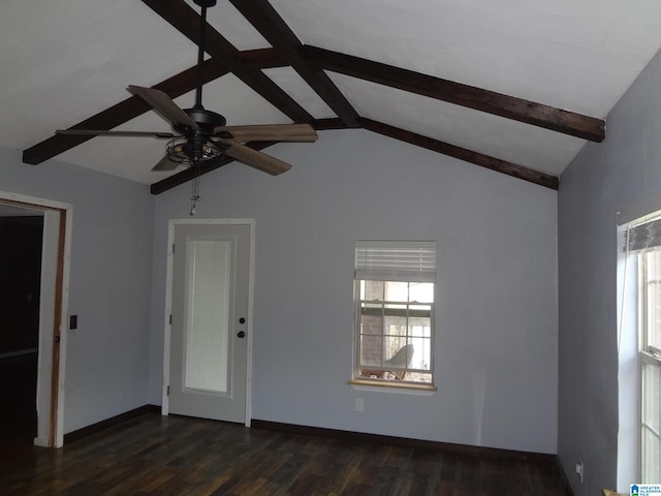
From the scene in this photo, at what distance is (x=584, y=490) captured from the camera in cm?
305

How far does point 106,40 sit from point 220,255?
2623 millimetres

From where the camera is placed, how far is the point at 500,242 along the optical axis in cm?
439

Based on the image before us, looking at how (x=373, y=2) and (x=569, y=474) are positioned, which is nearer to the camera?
(x=373, y=2)

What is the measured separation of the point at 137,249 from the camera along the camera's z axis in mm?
5230

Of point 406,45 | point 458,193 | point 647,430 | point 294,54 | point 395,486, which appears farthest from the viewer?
point 458,193

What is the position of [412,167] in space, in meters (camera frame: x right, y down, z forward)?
(0.76, -0.74, 4.65)

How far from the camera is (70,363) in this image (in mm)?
4445

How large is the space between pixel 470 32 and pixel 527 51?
257 mm

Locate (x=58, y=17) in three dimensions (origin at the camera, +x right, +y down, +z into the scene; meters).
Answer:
(-1.43, -1.21, 2.64)

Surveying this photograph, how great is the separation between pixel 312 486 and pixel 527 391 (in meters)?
1.97

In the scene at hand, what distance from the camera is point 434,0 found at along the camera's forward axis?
79.7 inches

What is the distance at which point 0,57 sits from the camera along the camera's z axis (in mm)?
2865

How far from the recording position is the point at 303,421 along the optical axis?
4844 mm

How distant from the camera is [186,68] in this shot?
347cm

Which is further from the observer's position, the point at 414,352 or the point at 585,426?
the point at 414,352

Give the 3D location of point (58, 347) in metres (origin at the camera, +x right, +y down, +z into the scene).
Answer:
(-2.36, 0.86, 4.36)

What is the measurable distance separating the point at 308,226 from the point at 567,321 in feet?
8.00

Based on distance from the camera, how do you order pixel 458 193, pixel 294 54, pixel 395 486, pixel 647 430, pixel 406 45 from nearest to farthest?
pixel 647 430 < pixel 406 45 < pixel 294 54 < pixel 395 486 < pixel 458 193

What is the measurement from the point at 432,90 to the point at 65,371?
3813 millimetres

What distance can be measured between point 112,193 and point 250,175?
4.43ft

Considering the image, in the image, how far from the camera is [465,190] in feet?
14.8

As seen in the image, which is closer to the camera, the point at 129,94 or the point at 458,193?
the point at 129,94
